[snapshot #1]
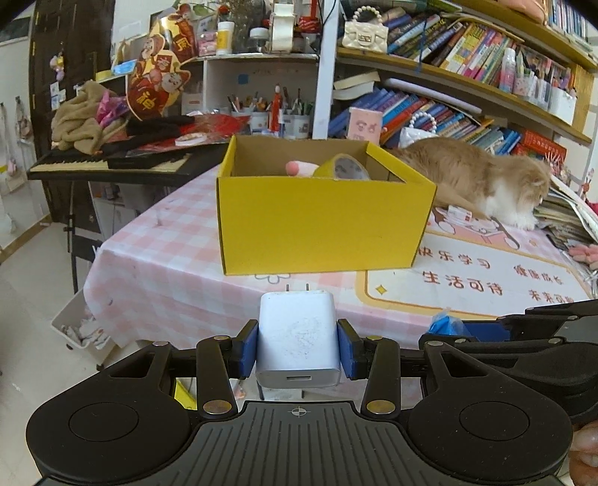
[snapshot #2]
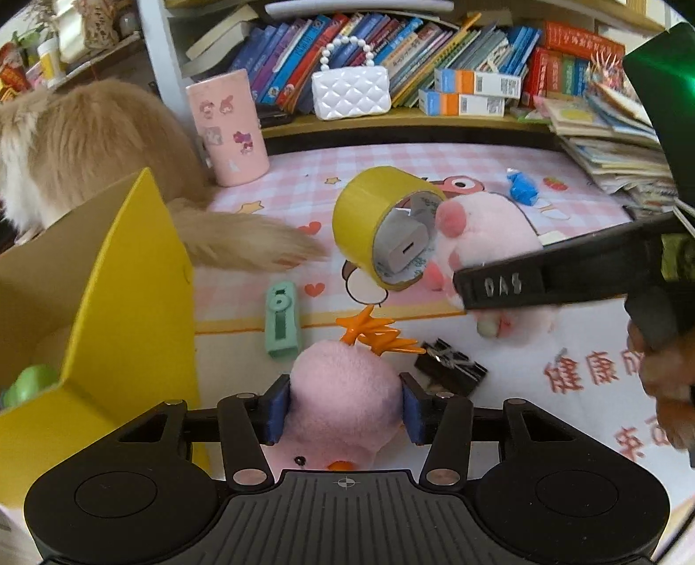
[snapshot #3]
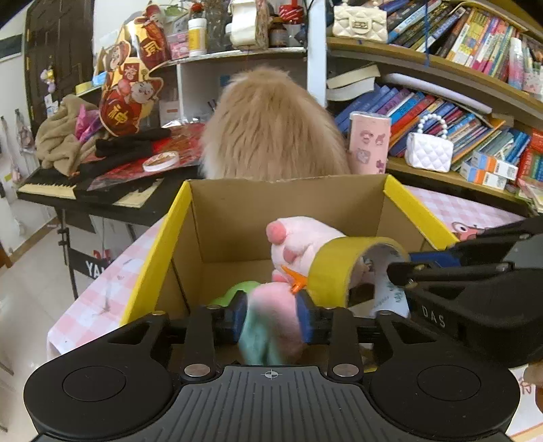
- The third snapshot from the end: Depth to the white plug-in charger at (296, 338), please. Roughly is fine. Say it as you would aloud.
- One hundred thirty-two millimetres
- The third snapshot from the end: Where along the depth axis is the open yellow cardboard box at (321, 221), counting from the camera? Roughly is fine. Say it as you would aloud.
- Two hundred eighty-five millimetres
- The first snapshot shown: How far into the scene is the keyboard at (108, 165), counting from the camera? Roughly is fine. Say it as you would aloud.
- Five hundred seventy-six millimetres
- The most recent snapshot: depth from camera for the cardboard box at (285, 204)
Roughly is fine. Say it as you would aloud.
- Two hundred eighty-one millimetres
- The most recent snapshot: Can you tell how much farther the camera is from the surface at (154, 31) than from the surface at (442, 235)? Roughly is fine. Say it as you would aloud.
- Three hundred thirty-nine millimetres
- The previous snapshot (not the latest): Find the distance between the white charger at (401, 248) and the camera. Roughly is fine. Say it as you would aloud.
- Two hundred fifty-four millimetres
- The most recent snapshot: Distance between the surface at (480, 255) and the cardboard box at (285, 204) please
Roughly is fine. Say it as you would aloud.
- Two hundred four millimetres
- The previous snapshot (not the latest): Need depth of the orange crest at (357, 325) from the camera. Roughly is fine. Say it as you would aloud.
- One hundred fifty-four millimetres
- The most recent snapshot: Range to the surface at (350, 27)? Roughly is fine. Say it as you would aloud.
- Three hundred ninety-four millimetres
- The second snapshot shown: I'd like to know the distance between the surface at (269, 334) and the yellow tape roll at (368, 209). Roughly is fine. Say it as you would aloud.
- One hundred six millimetres
